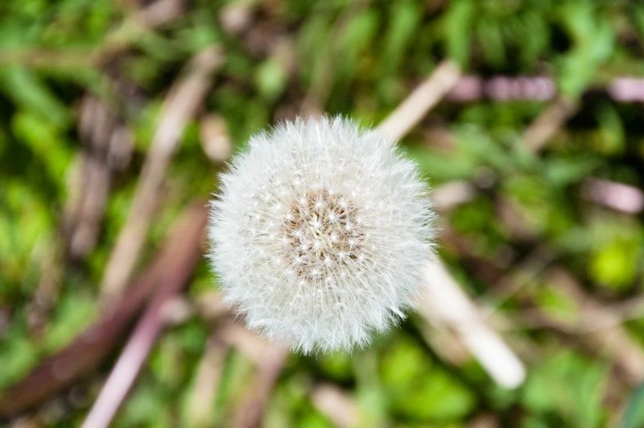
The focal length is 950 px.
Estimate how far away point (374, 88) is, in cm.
26.2
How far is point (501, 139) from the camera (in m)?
0.259
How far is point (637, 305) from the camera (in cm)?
26.3
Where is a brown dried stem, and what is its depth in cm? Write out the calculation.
Pixel: (158, 164)
Endpoints: (108, 295), (212, 46)
Apparent size = √((212 - 108)² + (295 - 46)²) = 270 px
Real size ≈ 7.5 cm
Distance from the camera = focal length · real size / apparent size = 950 · 7.5 / 270 = 26.4 cm
